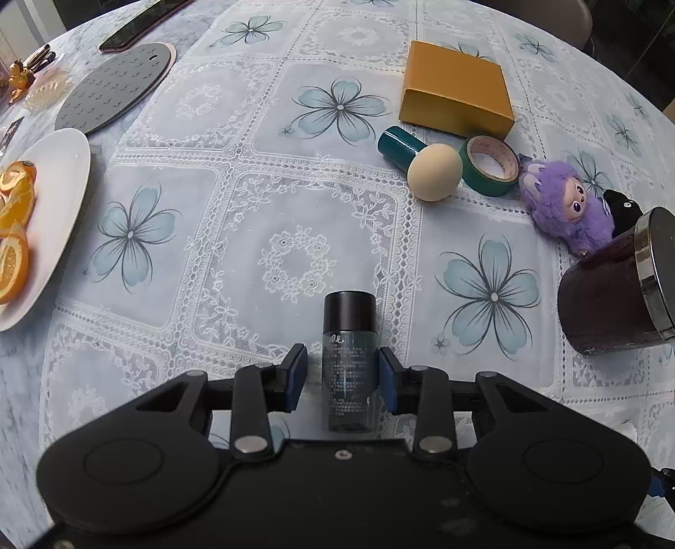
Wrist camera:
Question: In the camera image, the dark candle jar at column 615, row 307 is present on which side of the black cap at column 348, row 311: right or left?
Answer: right

Question: After a left-right flip of the picture, where would the black cap at column 348, row 311 sit relative to the dark candle jar: right or left?
Answer: right

Question: To make the purple plush toy bump the small dark bottle at column 350, row 338 by a sideways shove, should the shove go rightward or leftward, as the camera sees it?
Answer: leftward

Question: Looking from the bottom of the picture upward, is the purple plush toy seen earlier than the dark candle jar?
Answer: no

Question: Someone mistakenly called the bigger of these two the smaller one. Which did they call smaller, the yellow box at column 455, row 92 or the black cap at column 348, row 311?
Answer: the yellow box

Question: Which of the yellow box at column 455, row 92 or the black cap at column 348, row 311 would be the wrong answer to 'which is bigger in real life?'
Answer: the black cap

